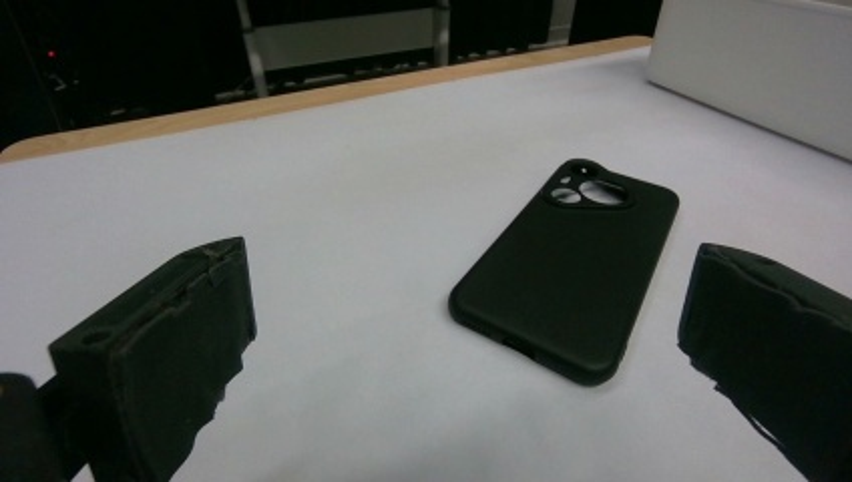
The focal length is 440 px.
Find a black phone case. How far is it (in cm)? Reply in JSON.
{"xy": [549, 296], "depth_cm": 20.1}
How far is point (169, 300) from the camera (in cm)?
6.6
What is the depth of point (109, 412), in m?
0.056
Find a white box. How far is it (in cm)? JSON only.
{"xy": [752, 55], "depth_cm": 34.9}
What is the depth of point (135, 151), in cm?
32.3
